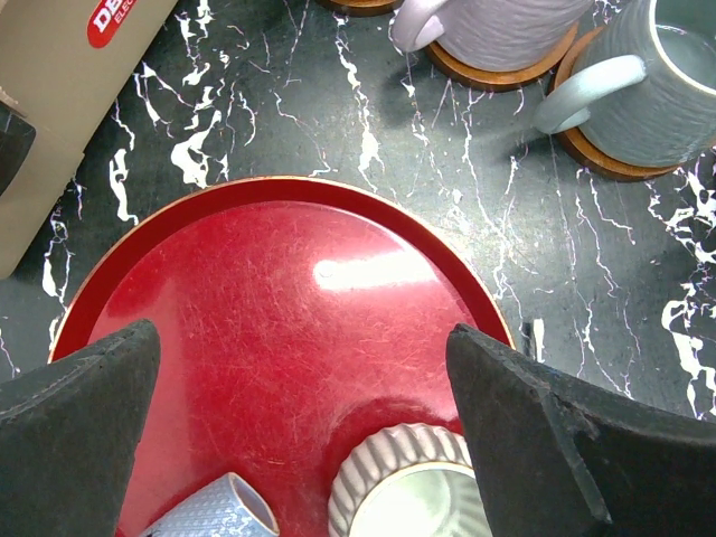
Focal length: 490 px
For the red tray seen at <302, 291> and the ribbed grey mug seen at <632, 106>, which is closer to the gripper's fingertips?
the red tray
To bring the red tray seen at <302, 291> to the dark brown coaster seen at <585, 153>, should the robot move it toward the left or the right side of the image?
right
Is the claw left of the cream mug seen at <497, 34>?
yes
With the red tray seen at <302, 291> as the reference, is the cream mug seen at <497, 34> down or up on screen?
up
